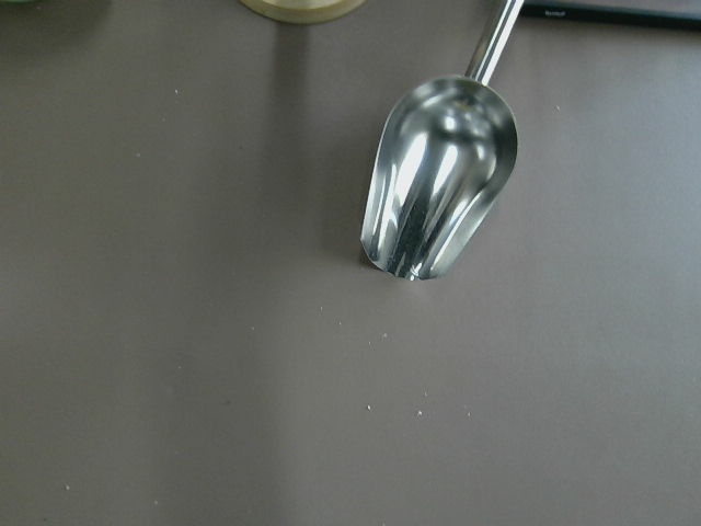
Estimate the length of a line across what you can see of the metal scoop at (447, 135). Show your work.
Physical size: about 9.5 cm
Opposite edges: (385, 121), (516, 151)
Apparent size = sqrt((516 - 385)^2 + (151 - 121)^2) = 134 px
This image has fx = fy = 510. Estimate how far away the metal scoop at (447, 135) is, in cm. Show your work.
Distance = focal length * physical size / apparent size = 510 * 9.5 / 134 = 36.2 cm
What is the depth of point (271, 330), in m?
0.386
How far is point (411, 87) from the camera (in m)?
0.402
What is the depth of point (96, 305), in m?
0.380
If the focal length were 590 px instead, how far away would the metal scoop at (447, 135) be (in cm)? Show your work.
Distance = focal length * physical size / apparent size = 590 * 9.5 / 134 = 41.8 cm
